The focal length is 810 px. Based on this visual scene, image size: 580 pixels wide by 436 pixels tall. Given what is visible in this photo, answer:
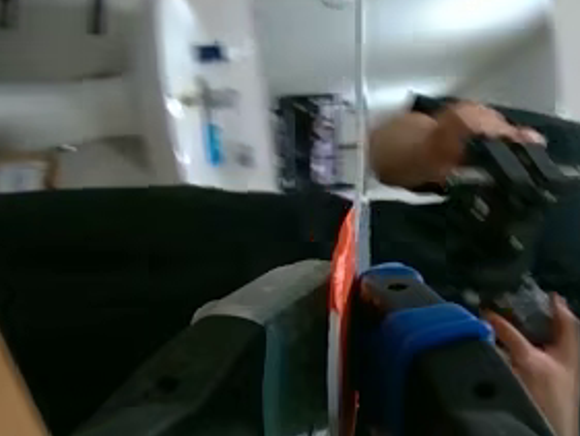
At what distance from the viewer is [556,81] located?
2400mm

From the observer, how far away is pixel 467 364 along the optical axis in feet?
0.310

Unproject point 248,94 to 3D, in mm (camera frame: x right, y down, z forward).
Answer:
(-114, -366, 2483)

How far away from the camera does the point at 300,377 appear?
10.9 centimetres

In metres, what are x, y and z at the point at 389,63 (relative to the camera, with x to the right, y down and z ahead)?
(0.350, -0.540, 2.845)

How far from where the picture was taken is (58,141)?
2.295 meters

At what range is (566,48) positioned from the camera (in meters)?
2.391

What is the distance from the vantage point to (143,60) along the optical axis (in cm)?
210.3

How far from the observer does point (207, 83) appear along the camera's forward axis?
2460mm

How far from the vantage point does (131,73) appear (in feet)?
7.454

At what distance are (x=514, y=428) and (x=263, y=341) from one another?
0.034 m

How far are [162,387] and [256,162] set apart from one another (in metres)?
2.402

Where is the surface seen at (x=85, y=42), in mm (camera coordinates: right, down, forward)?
(-567, -494, 2444)

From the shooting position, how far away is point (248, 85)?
2483 mm
